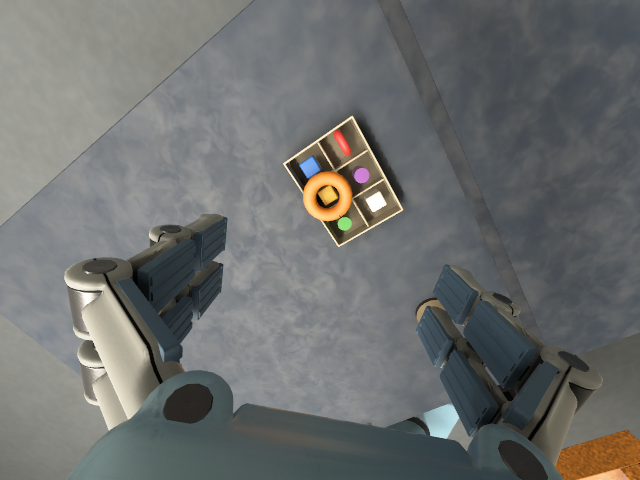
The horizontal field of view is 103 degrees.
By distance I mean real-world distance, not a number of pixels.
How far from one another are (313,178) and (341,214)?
0.224ft

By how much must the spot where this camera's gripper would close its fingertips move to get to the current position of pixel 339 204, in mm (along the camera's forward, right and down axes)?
(241, 24, -76)

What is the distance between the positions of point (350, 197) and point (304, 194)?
69mm

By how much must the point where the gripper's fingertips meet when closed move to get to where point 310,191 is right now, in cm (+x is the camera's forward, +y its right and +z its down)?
(22.8, -1.9, -9.3)

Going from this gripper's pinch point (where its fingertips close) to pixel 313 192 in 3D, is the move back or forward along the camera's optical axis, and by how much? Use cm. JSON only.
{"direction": "forward", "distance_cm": 23.0}

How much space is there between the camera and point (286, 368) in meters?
0.573

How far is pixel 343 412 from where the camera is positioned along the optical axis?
24.40 inches

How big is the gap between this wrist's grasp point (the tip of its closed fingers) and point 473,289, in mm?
72

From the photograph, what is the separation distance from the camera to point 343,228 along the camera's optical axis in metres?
0.405

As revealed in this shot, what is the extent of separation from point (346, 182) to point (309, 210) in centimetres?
6.9

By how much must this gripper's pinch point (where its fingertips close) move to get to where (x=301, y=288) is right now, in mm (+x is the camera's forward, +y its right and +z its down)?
(349, -41, 72)

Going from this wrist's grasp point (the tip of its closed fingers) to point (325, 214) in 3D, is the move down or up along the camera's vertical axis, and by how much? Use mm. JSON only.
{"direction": "up", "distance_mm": 61}

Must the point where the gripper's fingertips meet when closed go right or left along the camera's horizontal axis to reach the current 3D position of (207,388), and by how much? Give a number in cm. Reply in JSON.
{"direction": "left", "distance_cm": 2.6}

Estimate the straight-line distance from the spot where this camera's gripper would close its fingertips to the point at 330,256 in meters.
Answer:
0.323

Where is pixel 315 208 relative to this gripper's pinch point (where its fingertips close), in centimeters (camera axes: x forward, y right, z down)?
(23.8, -1.2, -6.9)

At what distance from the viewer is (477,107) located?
37.5 cm

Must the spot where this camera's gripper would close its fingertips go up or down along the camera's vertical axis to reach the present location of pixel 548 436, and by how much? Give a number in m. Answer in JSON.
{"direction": "down", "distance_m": 0.024}

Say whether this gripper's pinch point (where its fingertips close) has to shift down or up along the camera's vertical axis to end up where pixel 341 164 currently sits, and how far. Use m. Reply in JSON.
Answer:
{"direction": "up", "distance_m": 0.140}

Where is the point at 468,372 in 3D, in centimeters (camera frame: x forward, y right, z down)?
(10.8, 6.3, 5.6)

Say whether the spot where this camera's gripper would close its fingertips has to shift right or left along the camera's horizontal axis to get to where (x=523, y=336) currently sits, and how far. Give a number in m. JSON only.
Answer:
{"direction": "right", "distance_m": 0.067}
